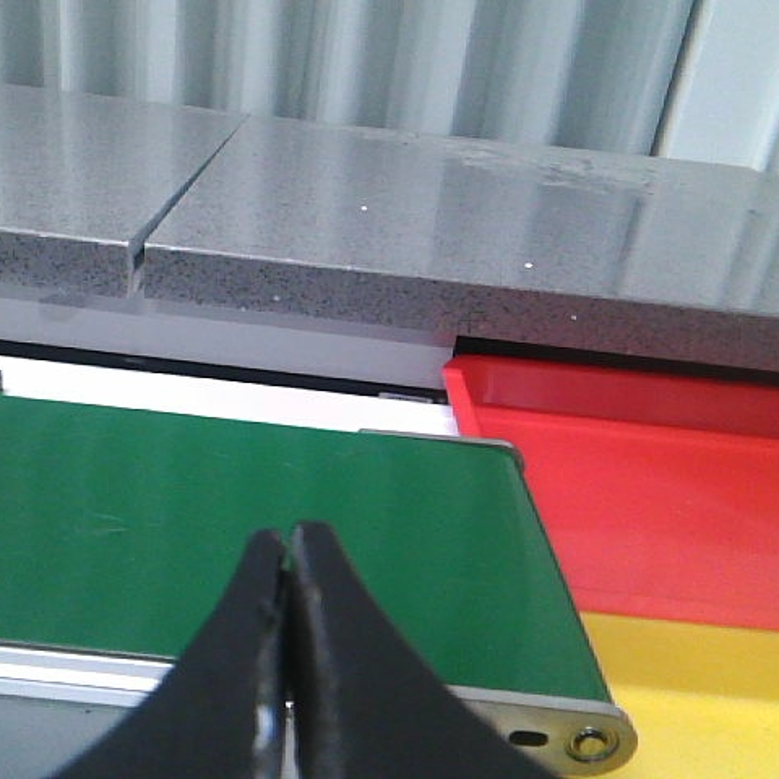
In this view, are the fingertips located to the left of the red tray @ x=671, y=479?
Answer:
Yes
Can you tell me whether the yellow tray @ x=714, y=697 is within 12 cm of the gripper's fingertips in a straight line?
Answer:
No
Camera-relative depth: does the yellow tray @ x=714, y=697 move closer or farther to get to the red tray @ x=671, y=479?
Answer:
Farther
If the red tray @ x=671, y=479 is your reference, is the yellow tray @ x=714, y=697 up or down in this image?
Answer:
Down
